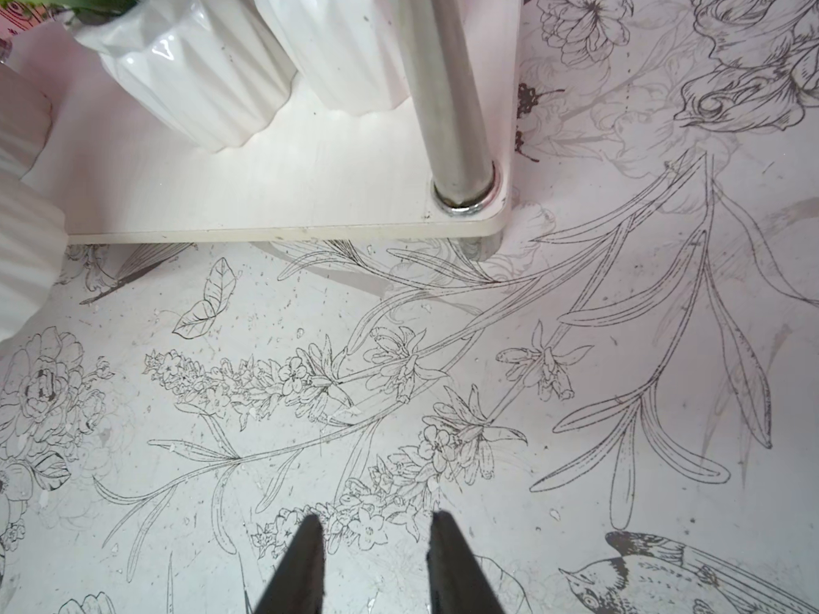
- tool-frame up/down offset to the white pot at pixel (190, 52): Up by 3.9 inches.
- lateral move to align with the white pot at pixel (190, 52): Left by 3.4 inches.
- the white pot at pixel (190, 52) camera range: 7.6 inches.
